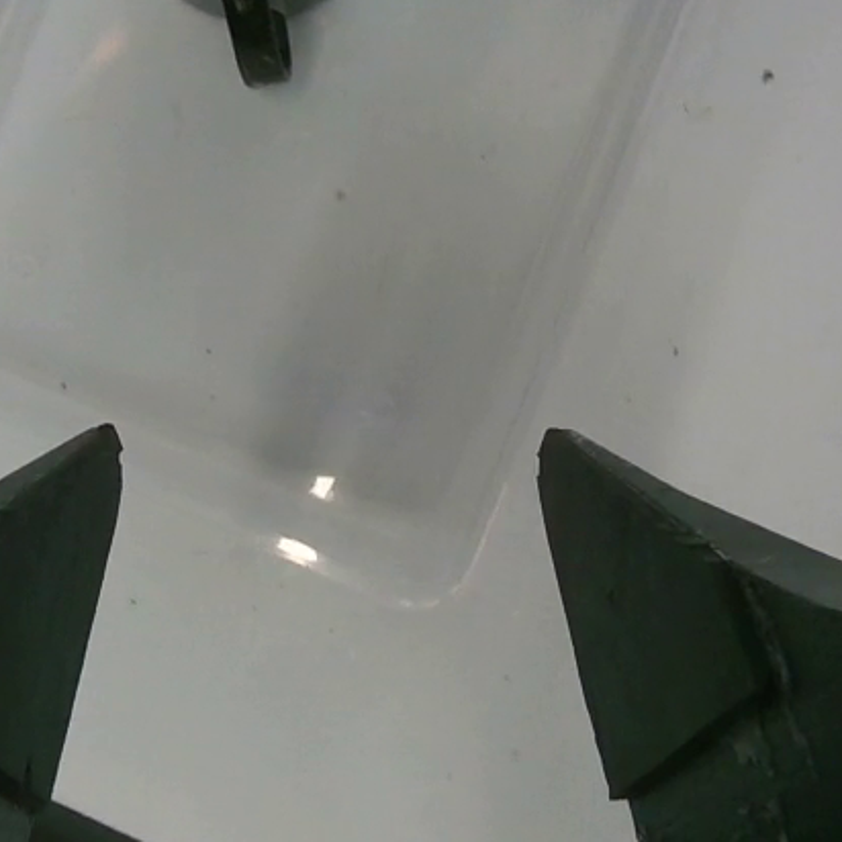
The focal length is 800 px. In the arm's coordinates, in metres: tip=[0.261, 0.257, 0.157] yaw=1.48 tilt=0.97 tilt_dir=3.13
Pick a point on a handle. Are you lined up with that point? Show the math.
Handle: pixel (258, 29)
Where the gripper would land if lowered vertically: (373, 432)
Gap right in the picture: about -0.031 m
Gap up in the picture: about 0.123 m
Picture right, in the arm's axes = (cos(yaw), sin(yaw)) = (cos(1.48), sin(1.48)) = (0.091, 0.996)
Picture up, in the arm's axes = (-sin(yaw), cos(yaw)) = (-0.996, 0.091)
Move = gap right * picture right + gap up * picture up = -0.031 * (0.091, 0.996) + 0.123 * (-0.996, 0.091) = (-0.125, -0.020) m
New position = tip + move = (0.261, 0.257) + (-0.125, -0.020) = (0.136, 0.237) m
Distance to move = sqrt((-0.125)^2 + (-0.020)^2) = 0.127 m
Lined up (within 0.02 m)? 0.127 >= 0.02, so no
